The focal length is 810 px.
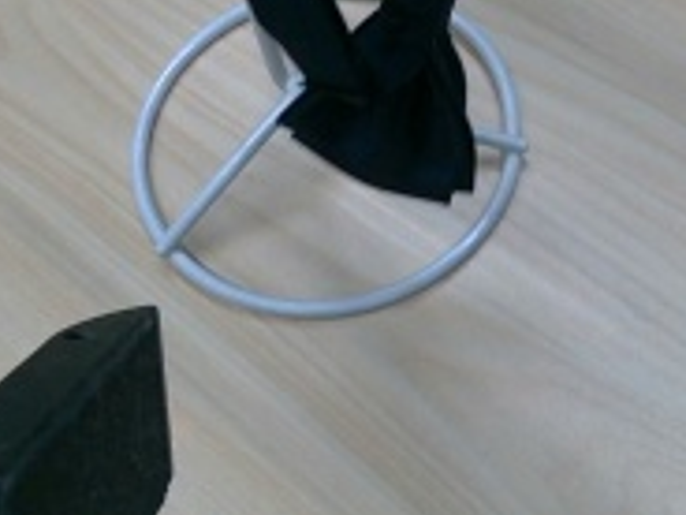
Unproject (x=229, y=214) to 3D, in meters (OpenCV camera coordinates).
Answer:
(-0.037, -0.014, 0.277)

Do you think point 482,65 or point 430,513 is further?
point 482,65

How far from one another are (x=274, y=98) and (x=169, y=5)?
0.212 feet

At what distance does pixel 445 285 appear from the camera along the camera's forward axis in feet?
0.834

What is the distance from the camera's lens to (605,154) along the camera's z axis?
267mm

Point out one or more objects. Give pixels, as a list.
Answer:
- dark bow tie [374, 31]

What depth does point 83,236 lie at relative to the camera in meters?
0.283

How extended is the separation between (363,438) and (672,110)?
6.00 inches

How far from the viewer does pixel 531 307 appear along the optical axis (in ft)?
0.810

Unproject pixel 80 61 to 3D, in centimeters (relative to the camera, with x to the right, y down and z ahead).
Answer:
(-9.8, -7.3, 31.8)

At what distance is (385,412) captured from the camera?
240 mm

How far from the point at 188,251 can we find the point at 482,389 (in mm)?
106

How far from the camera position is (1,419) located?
0.237 feet

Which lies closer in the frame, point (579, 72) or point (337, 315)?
point (337, 315)

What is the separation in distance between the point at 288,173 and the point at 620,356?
0.124 m

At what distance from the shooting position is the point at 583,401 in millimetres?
232

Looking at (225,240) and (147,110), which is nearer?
(225,240)

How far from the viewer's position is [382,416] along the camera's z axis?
0.785 ft
